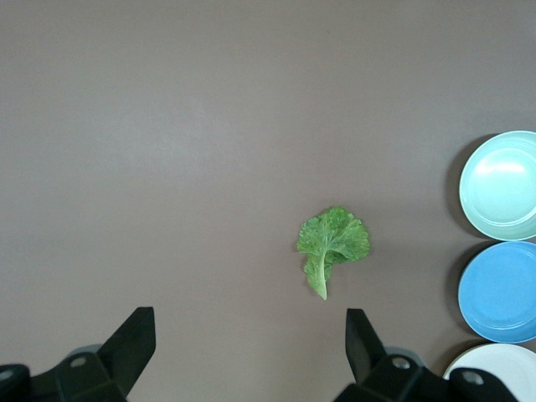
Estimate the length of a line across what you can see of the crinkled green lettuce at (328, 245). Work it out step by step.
True span ≈ 13.9 cm
Opposite edges: (305, 271), (355, 218)
Span in pixels = √((355 - 305)² + (271 - 218)²) = 73 px
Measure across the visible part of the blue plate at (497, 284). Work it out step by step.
True span ≈ 18.7 cm
Opposite edges: (497, 244), (497, 341)
Span in pixels = 341 - 244 = 97 px
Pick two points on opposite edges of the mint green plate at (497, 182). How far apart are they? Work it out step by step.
True span ≈ 18.7 cm
Opposite edges: (497, 136), (497, 239)
Span in pixels = 239 - 136 = 103 px
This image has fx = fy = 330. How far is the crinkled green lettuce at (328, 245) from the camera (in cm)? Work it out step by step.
Depth = focal length · true span / span in pixels = 330 · 13.9 / 73 = 62.8 cm
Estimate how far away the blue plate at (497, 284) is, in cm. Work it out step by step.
Depth = focal length · true span / span in pixels = 330 · 18.7 / 97 = 63.6 cm
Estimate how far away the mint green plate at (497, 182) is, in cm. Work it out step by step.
Depth = focal length · true span / span in pixels = 330 · 18.7 / 103 = 59.9 cm
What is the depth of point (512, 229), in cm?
59.6
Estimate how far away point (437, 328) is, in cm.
63.8
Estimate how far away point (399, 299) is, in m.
0.634
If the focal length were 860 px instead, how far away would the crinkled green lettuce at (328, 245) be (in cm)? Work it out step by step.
Depth = focal length · true span / span in pixels = 860 · 13.9 / 73 = 163.8 cm
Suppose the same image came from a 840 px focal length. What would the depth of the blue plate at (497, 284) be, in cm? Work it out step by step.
Depth = focal length · true span / span in pixels = 840 · 18.7 / 97 = 161.9 cm
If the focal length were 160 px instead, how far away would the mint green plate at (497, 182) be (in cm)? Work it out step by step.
Depth = focal length · true span / span in pixels = 160 · 18.7 / 103 = 29.0 cm
